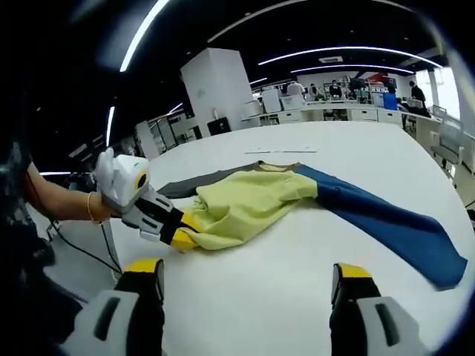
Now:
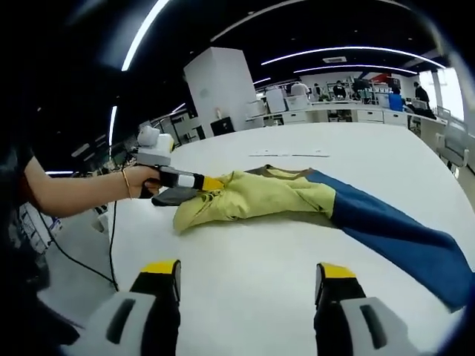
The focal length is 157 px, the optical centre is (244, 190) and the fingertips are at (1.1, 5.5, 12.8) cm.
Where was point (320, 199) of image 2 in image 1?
[305, 189]
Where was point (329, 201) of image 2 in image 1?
[313, 191]
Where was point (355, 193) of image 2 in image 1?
[337, 183]
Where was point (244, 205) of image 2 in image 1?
[236, 199]
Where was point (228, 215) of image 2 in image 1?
[222, 207]
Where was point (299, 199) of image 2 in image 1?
[287, 190]
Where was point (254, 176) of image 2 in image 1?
[246, 172]
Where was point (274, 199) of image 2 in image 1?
[264, 192]
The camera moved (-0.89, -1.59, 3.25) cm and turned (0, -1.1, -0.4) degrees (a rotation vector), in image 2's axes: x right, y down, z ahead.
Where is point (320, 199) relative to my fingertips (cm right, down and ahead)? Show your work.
Match in image 1: (305, 189)
Lens distortion: too large to triangulate
Depth by eye ≈ 21.3 cm
Right of the camera ≈ 11.2 cm
Down from the camera ≈ 1.3 cm
Offset = (right, down, depth) - fingertips = (11.2, 1.3, 21.3) - (1.1, 5.5, 12.8) = (10.1, -4.2, 8.5) cm
If I closed now, would that point be between the fingertips? no
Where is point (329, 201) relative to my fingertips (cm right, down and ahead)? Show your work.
Match in image 1: (313, 191)
Lens distortion: too large to triangulate
Depth by eye ≈ 20.3 cm
Right of the camera ≈ 12.3 cm
Down from the camera ≈ 1.6 cm
Offset = (right, down, depth) - fingertips = (12.3, 1.6, 20.3) - (1.1, 5.5, 12.8) = (11.2, -3.9, 7.5) cm
If I closed now, would that point be between the fingertips? no
